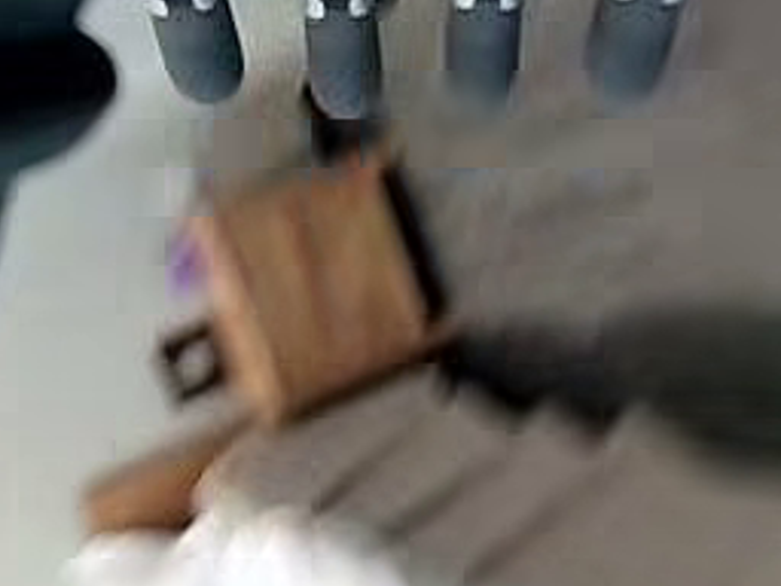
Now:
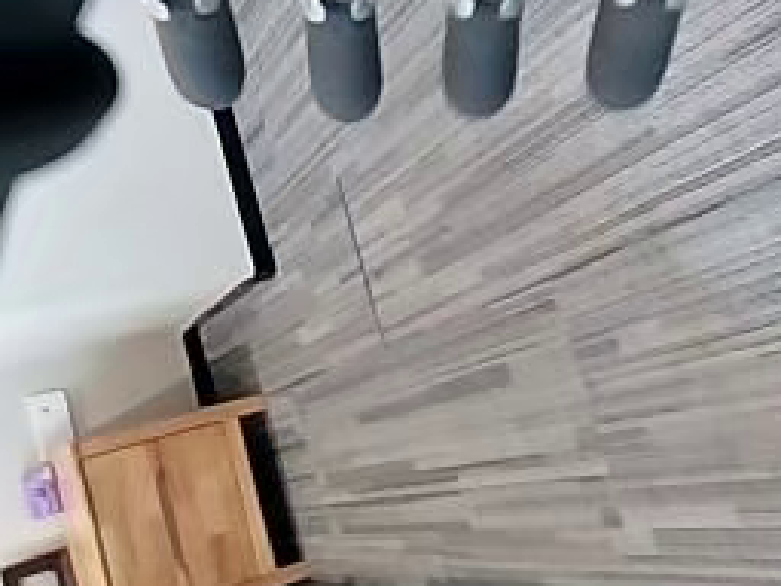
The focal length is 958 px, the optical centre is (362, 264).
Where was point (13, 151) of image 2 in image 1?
on the gripper
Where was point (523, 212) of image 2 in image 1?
out of view
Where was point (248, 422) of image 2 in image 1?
[382, 177]
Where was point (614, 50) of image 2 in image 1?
on the gripper
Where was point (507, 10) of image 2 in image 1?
on the gripper
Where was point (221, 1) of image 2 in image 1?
on the gripper
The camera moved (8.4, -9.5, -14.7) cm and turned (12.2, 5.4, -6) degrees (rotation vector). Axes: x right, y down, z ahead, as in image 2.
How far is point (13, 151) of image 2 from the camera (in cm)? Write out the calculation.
Match in image 1: it moves with the camera, so can't triangulate
Estimated depth ~ 7.3 cm
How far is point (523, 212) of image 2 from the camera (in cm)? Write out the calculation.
Match in image 1: out of view, so can't triangulate
Estimated depth ~ 102.9 cm
